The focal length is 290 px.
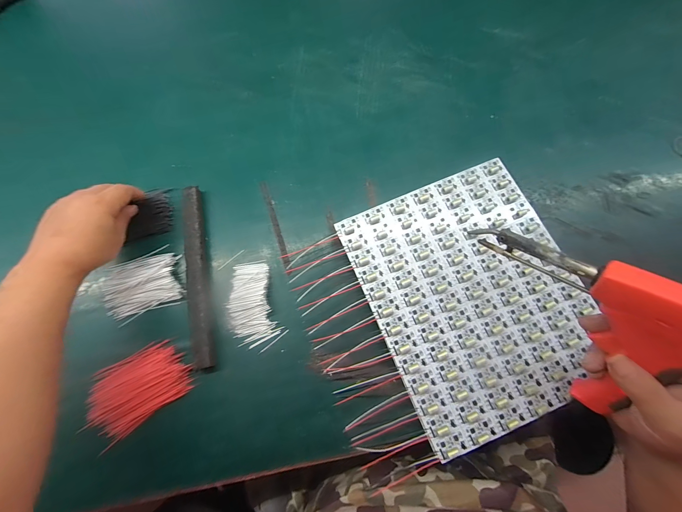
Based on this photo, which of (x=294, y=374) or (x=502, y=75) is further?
(x=502, y=75)

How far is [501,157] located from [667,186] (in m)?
0.222

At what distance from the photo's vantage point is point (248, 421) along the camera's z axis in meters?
0.339

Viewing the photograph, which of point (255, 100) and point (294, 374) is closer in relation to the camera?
point (294, 374)

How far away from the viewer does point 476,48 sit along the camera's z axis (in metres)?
0.487

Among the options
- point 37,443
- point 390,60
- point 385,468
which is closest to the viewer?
point 37,443

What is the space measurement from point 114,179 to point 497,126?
0.587 m

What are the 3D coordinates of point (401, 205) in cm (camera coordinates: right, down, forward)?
(7.9, -6.5, 38.3)

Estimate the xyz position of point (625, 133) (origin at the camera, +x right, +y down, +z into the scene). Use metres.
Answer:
(0.402, -0.172, 0.416)

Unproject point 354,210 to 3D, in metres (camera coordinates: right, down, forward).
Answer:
(0.019, -0.063, 0.407)

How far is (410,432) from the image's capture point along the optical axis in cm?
33.1

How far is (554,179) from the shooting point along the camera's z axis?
41.7cm

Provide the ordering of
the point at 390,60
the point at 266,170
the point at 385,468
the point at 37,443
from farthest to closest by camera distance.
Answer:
1. the point at 390,60
2. the point at 266,170
3. the point at 385,468
4. the point at 37,443

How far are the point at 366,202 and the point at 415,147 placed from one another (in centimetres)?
11.2

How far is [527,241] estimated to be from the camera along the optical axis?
265mm

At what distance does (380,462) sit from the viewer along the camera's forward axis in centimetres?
37.0

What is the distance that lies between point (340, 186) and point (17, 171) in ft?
1.687

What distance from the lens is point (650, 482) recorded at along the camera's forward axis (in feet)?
0.913

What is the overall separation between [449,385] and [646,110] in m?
0.515

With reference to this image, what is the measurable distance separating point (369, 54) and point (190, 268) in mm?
432

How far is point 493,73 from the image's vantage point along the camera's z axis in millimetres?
468

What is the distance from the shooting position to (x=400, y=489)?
311 mm

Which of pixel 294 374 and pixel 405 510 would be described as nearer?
pixel 405 510
